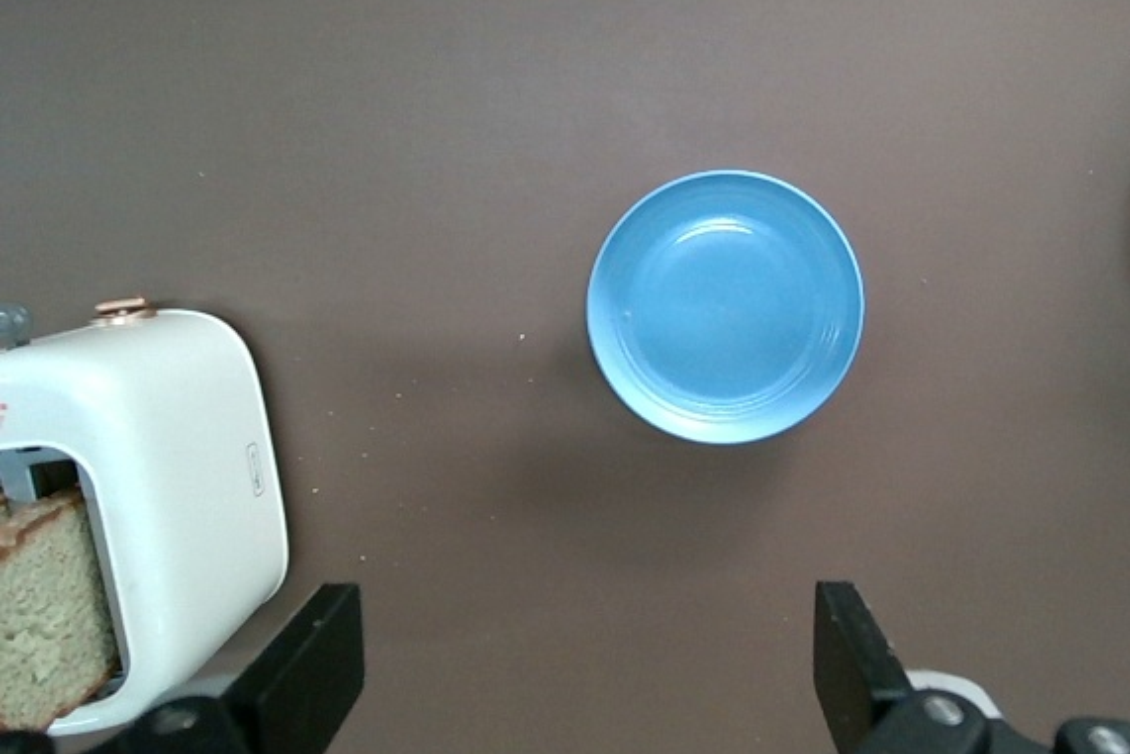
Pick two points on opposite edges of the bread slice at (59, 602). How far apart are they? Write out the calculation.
Physical size ~ 11.5 cm
Endpoints: (59, 491), (59, 715)
Apparent size = 715 - 491 = 224 px
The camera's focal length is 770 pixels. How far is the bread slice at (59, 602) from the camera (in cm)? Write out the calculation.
Depth = focal length * physical size / apparent size = 770 * 11.5 / 224 = 39.5 cm
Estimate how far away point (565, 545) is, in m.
0.596
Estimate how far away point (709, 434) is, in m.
0.563
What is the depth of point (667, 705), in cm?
61.6
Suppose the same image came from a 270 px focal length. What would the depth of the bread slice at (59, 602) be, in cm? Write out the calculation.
Depth = focal length * physical size / apparent size = 270 * 11.5 / 224 = 13.9 cm
